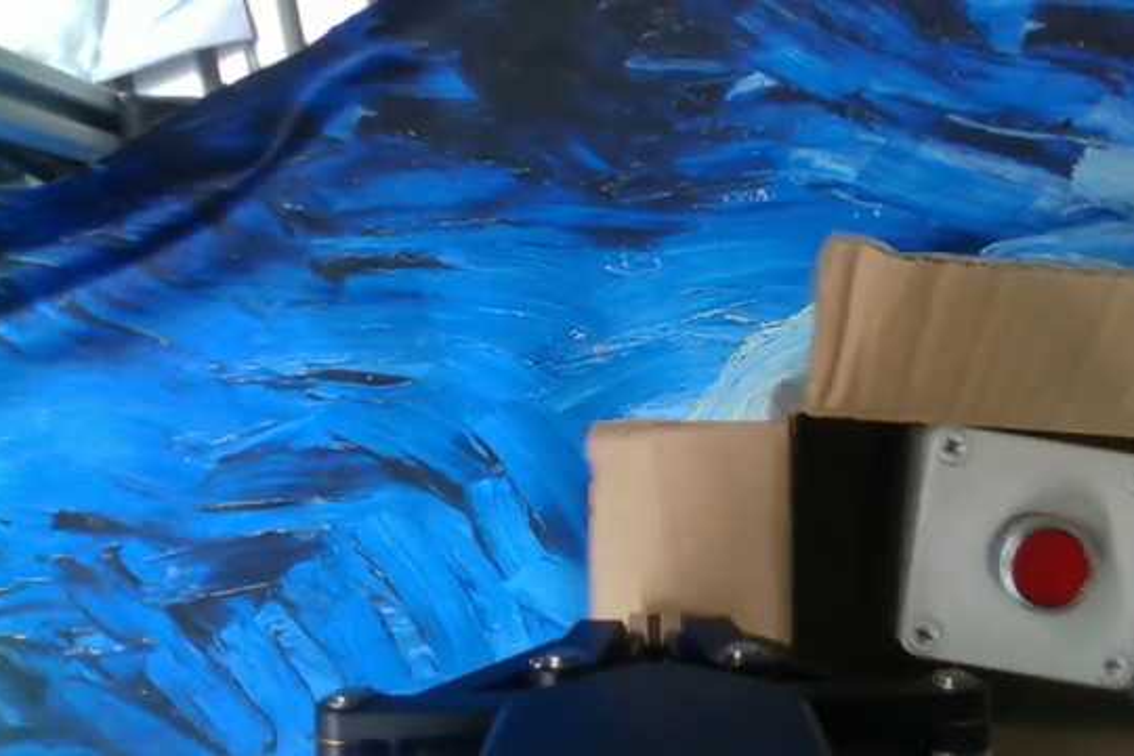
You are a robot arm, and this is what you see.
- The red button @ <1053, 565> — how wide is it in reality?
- Probably around 0.023 m.
